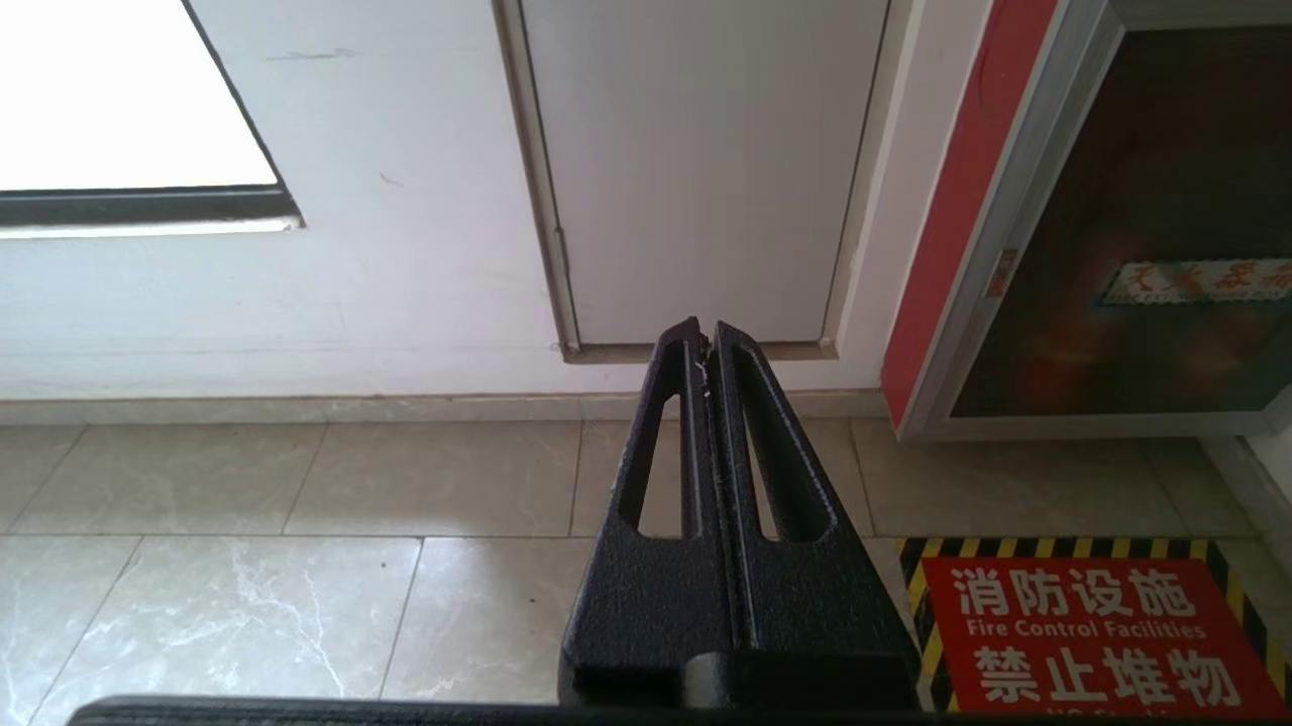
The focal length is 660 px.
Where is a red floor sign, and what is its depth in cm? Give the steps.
Pixel: (1078, 636)
Opposite edges: (941, 634), (1246, 638)
Apparent size = √((1246 − 941)² + (638 − 634)²) = 305 px
Real size ≈ 50.8 cm
Depth = focal length × real size / apparent size = 660 × 50.8 / 305 = 109.9 cm
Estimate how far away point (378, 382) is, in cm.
143.3
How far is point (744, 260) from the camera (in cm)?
120.9
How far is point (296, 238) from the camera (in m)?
1.159
